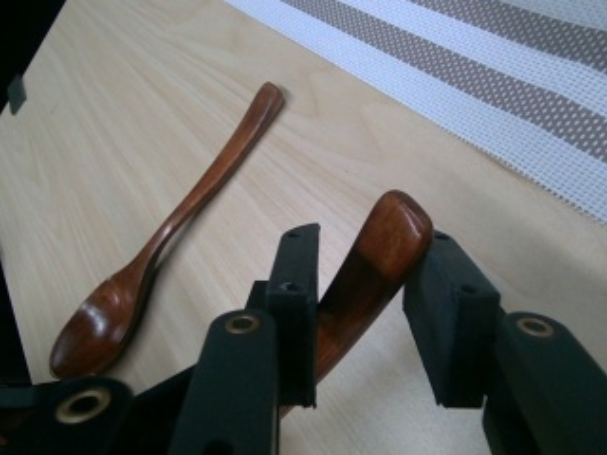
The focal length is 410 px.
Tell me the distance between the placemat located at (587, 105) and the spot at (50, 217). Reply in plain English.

About 33 cm apart.

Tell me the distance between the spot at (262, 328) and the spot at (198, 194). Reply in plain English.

About 15 cm apart.

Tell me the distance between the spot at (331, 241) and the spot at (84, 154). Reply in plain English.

About 22 cm apart.

